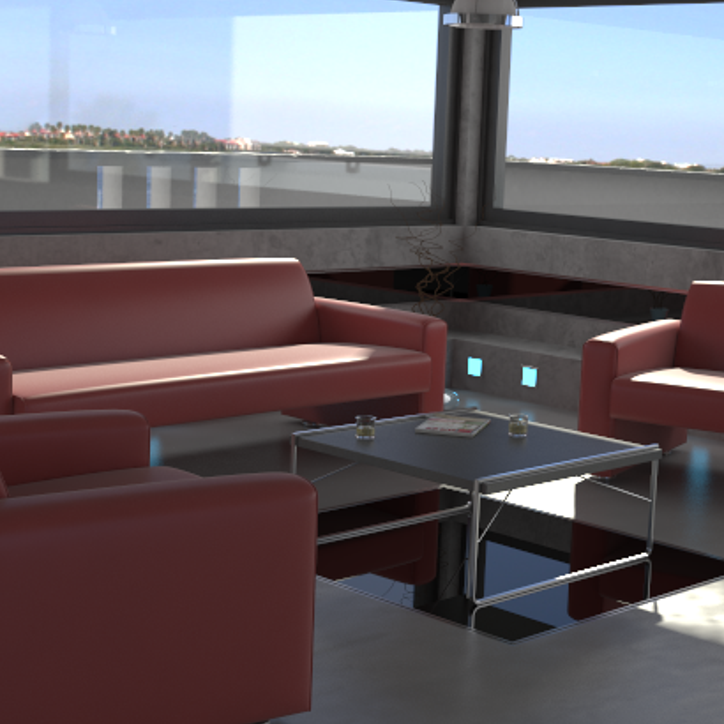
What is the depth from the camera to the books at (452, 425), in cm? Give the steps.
Edges: (418, 424), (486, 426)
Physical size across the line of sight ≈ 26.5 cm
Apparent size = √((486 - 418)² + (426 - 424)²) = 68 px
Focal length ≈ 1570 px
Depth = focal length · physical size / apparent size = 1570 · 26.5 / 68 = 611.8 cm
